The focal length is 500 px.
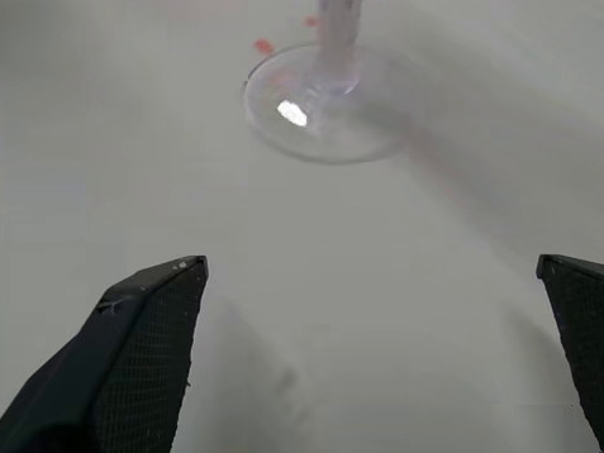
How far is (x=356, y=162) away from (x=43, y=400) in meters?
0.130

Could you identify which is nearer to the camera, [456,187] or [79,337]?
[79,337]

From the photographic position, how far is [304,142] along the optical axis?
0.583 feet

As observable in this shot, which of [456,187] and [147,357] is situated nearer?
[147,357]

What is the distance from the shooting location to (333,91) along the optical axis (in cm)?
19.3

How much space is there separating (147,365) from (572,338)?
7.4cm

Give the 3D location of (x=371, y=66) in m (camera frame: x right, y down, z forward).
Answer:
(0.029, -0.065, 0.203)

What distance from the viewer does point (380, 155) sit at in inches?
6.89

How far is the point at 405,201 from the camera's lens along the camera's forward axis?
0.161 meters

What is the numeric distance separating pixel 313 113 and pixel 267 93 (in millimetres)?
20

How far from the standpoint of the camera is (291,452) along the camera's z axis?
0.108 m

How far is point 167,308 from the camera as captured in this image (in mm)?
83

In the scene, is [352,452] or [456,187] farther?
[456,187]

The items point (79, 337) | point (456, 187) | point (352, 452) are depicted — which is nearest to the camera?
point (79, 337)

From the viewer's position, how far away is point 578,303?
0.286ft

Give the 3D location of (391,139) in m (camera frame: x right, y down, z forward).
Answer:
(0.033, -0.031, 0.179)

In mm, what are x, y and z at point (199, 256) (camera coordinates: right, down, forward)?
(-21, 6, 102)

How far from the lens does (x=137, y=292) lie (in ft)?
0.252

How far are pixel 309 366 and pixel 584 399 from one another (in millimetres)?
60

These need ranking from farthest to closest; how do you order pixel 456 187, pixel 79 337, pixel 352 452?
1. pixel 456 187
2. pixel 352 452
3. pixel 79 337

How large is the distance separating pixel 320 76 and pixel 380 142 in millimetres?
41

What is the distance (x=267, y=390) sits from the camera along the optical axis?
118mm

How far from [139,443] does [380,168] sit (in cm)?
12.3
